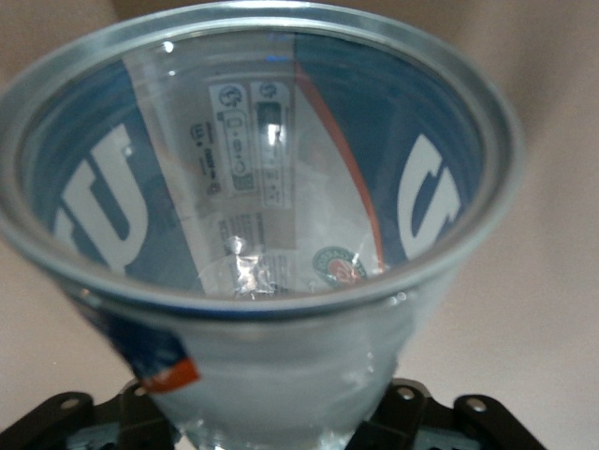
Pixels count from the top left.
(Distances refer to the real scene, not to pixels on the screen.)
Distance (the point at (124, 92), the point at (448, 358))	0.221 meters
Distance (the point at (186, 126), the point at (585, 89))	0.120 meters
Distance (the point at (96, 188), the point at (128, 347))	0.054 meters
